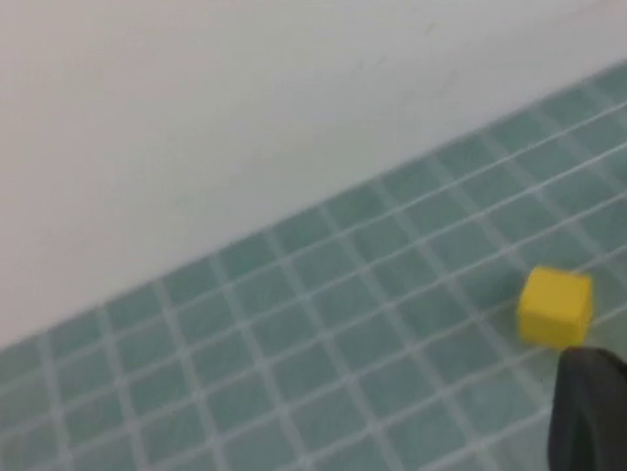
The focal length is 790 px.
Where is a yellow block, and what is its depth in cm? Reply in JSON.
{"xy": [554, 311], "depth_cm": 47.8}
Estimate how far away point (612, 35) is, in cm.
66.1
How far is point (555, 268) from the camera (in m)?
0.544
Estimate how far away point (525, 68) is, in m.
0.647
